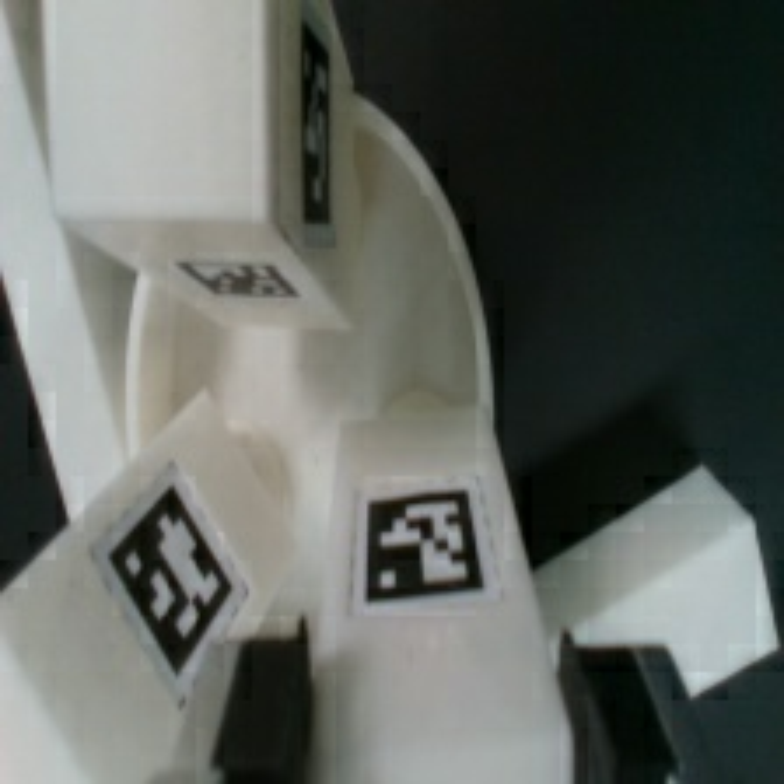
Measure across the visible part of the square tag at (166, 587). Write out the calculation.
True size ≈ 2.4 cm
Edge pixels: (127, 611), (226, 552)
Apparent size = √((226 - 127)² + (611 - 552)²) = 115 px
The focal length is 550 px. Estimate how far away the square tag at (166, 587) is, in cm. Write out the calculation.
Depth = focal length · true size / apparent size = 550 · 2.4 / 115 = 11.5 cm
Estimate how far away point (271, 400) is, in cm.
17.1
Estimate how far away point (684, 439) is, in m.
0.166
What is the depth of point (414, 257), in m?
0.161
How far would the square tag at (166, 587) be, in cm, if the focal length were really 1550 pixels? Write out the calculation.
Depth = focal length · true size / apparent size = 1550 · 2.4 / 115 = 32.3 cm
